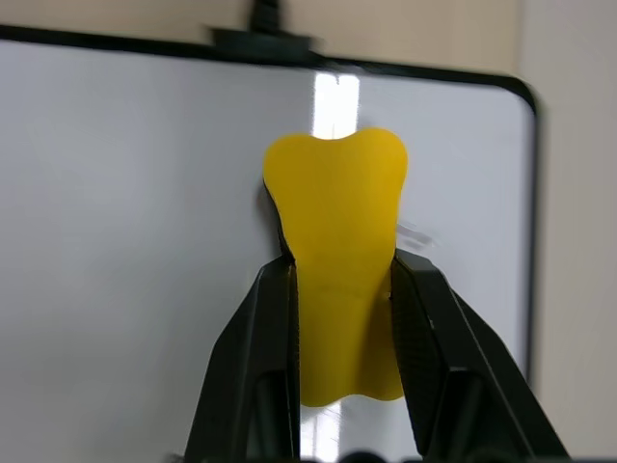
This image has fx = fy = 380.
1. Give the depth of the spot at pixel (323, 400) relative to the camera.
About 0.095 m.
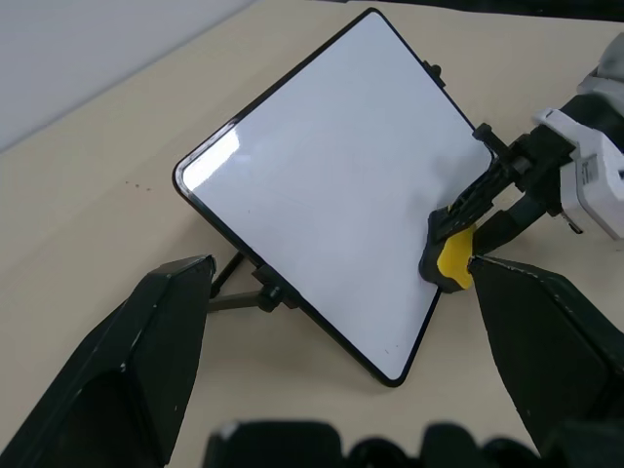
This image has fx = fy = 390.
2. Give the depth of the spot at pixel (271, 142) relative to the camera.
About 0.248 m.
